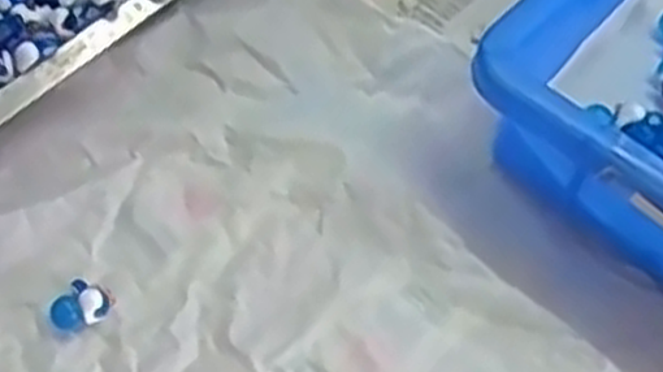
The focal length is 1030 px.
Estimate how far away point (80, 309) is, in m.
0.352
